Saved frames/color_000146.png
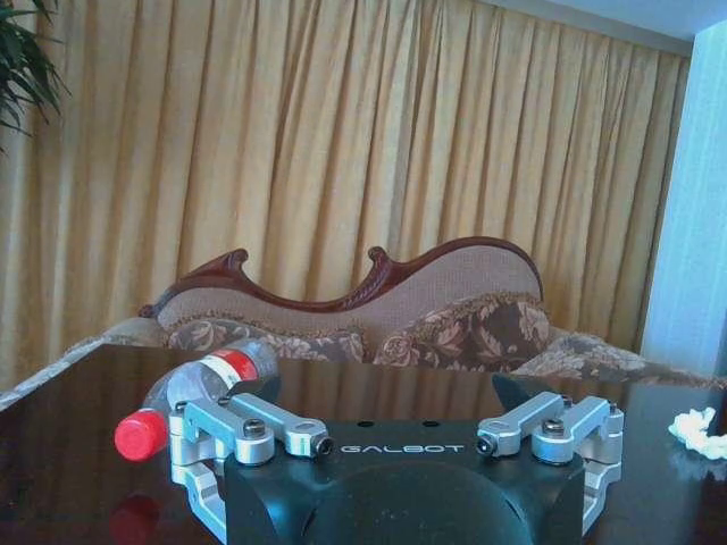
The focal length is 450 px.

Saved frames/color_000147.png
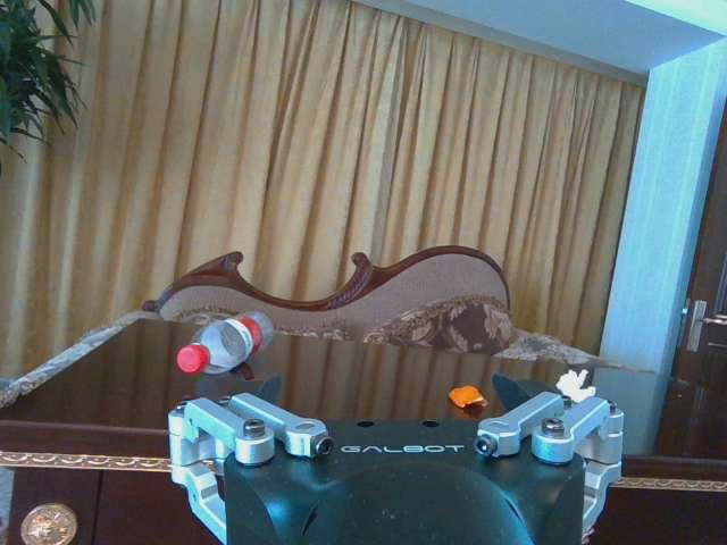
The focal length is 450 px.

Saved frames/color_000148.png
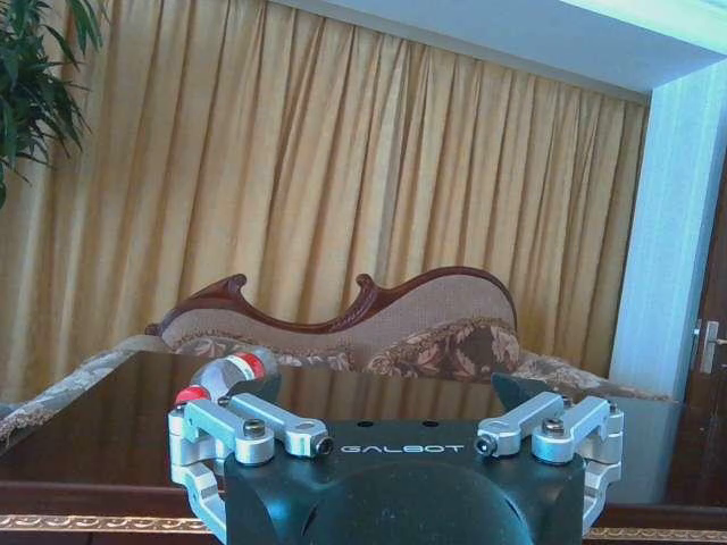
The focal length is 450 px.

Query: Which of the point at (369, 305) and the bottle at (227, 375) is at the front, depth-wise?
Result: the bottle at (227, 375)
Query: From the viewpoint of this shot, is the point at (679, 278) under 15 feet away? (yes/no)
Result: yes
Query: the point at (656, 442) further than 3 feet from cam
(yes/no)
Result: no
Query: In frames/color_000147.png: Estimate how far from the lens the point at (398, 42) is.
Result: ~8.4 feet
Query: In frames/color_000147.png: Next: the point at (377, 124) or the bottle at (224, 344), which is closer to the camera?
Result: the bottle at (224, 344)
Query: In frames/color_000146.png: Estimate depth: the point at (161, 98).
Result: ~6.9 feet
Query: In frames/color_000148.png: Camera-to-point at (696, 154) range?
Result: ~7.2 feet
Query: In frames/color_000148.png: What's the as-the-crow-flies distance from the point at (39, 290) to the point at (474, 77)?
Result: ~8.8 feet
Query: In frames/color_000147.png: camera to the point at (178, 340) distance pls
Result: ~2.3 feet
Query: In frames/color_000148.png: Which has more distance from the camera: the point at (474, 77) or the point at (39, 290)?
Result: the point at (474, 77)
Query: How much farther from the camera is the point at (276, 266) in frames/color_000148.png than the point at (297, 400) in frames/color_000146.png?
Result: 6.6 feet
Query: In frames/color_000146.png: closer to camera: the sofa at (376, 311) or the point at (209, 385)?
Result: the point at (209, 385)
